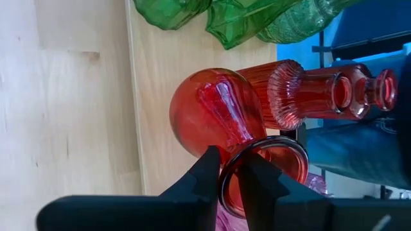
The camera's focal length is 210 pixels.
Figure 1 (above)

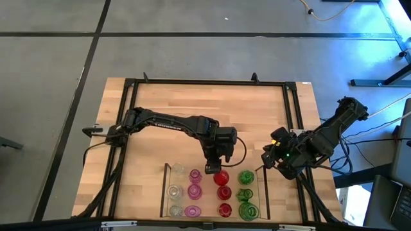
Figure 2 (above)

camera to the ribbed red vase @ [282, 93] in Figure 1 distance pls 16.0 centimetres
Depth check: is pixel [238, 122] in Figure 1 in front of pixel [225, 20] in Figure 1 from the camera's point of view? Yes
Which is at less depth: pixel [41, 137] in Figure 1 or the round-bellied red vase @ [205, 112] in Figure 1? The round-bellied red vase @ [205, 112] in Figure 1
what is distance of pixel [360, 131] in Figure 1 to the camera 68.4 centimetres
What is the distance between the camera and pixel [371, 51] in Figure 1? 168.8 centimetres
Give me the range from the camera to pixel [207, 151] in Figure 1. 9.5 centimetres
